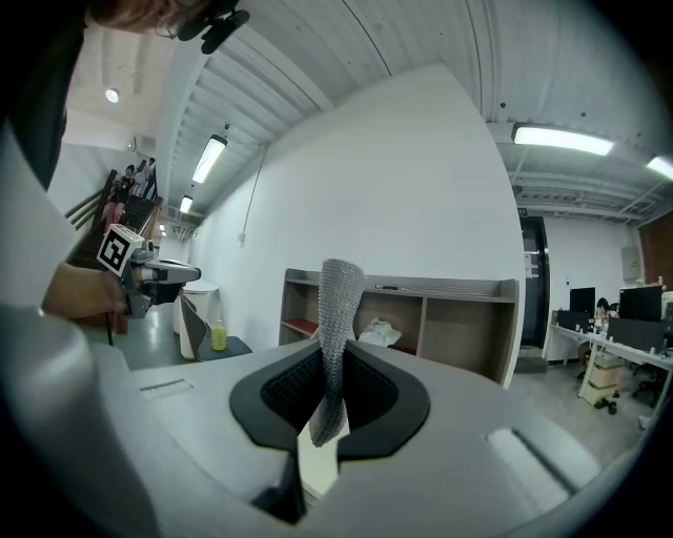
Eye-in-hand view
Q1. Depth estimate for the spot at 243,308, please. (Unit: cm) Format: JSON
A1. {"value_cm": 125.5}

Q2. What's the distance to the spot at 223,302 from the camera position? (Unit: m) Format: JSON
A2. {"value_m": 1.579}

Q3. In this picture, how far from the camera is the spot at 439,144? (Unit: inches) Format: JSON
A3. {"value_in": 21.0}

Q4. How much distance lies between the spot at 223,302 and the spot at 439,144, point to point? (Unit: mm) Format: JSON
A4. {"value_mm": 2263}

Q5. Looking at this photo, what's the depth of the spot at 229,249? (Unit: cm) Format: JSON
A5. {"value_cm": 165.5}

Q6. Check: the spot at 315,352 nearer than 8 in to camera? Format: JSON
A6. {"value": true}

